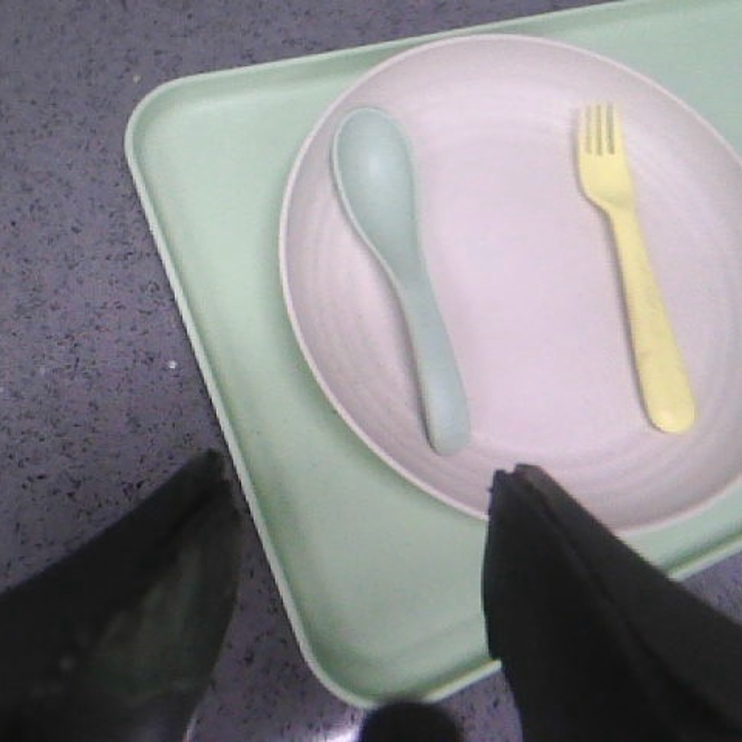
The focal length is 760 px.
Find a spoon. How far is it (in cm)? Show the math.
Pixel: (371, 153)
Edges: (360, 109), (436, 450)
Size in the image = √((436 - 360)² + (450 - 109)²) = 349 px
Real size ≈ 14.7 cm
Distance = focal length · real size / size in the image = 760 · 14.7 / 349 = 32.0 cm
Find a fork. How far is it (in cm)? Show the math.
Pixel: (602, 158)
Edges: (589, 105), (673, 431)
Size in the image = √((673 - 589)² + (431 - 105)²) = 337 px
Real size ≈ 16.2 cm
Distance = focal length · real size / size in the image = 760 · 16.2 / 337 = 36.5 cm
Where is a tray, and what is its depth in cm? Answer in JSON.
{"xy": [374, 563], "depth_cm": 28.1}
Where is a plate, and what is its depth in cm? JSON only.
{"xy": [520, 251], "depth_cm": 34.4}
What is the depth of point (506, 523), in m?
0.112
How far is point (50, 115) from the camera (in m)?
0.319
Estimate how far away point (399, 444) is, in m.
0.282
